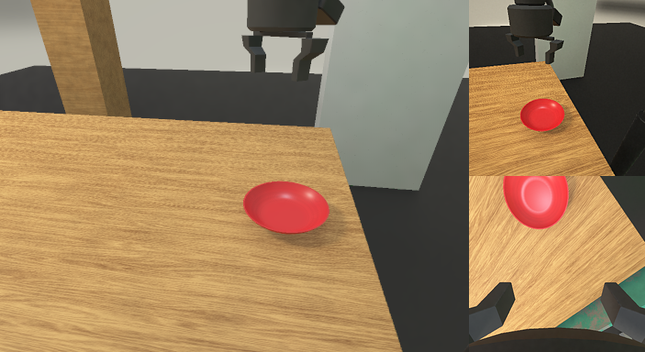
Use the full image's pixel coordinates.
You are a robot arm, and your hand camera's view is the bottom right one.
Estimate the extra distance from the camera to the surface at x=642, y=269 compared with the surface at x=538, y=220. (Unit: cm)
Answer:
14.8 cm
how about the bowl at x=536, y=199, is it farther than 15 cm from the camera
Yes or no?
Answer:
yes
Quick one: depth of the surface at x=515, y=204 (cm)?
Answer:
28.9 cm
